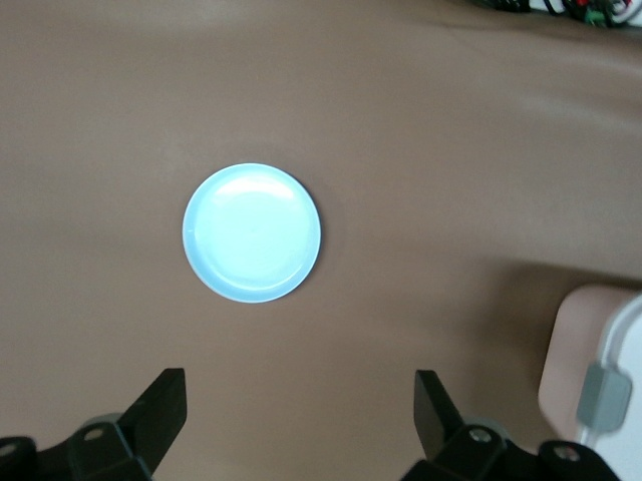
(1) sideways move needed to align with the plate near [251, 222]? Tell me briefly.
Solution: Close to 3.5 inches to the left.
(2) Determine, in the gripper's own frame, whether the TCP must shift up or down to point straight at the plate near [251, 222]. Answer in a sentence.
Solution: You'd move up.
